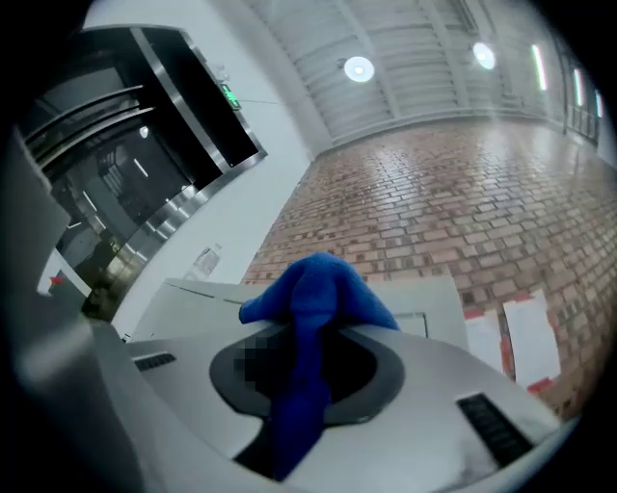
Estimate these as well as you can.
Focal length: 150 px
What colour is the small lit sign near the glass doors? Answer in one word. Green
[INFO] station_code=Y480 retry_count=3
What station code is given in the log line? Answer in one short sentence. The station code is Y480.
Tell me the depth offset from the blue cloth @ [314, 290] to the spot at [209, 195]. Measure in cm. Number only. 71.1
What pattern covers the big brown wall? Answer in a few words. Rows of rectangular bricks
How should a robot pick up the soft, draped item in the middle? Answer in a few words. Pinch a fold and lift gently.
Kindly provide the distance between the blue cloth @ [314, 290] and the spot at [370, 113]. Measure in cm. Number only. 416.4
